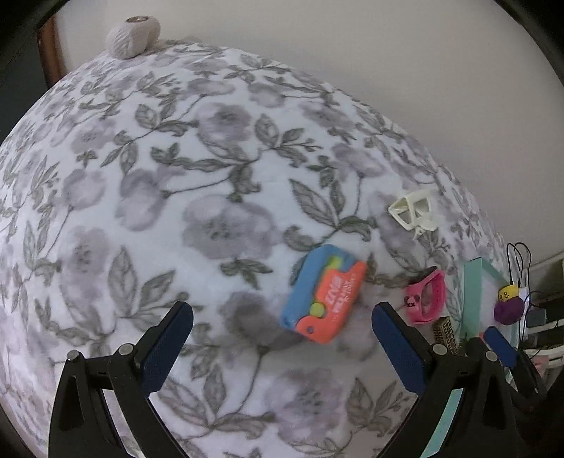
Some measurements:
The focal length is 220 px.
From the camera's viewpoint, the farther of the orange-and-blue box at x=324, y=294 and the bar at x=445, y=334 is the bar.
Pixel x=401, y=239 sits 19.9 centimetres from the camera.
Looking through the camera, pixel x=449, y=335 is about 16.4 centimetres away.
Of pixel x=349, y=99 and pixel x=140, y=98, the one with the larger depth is pixel x=349, y=99.
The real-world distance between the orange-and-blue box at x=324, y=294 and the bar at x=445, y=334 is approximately 15.8 centimetres.
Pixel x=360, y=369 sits 14.7 centimetres from the camera.
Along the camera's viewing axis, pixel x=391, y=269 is 18.4 centimetres out.
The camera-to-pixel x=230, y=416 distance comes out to 11.4 centimetres.
